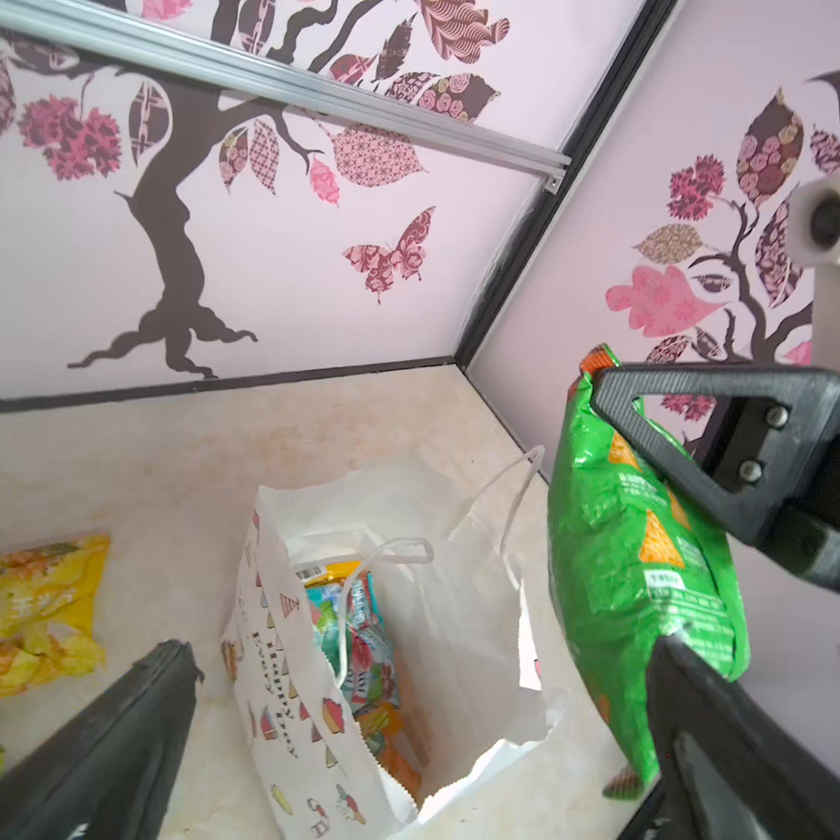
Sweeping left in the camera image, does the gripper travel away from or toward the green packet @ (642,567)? Away from.
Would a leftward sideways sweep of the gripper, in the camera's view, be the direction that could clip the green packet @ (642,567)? No.
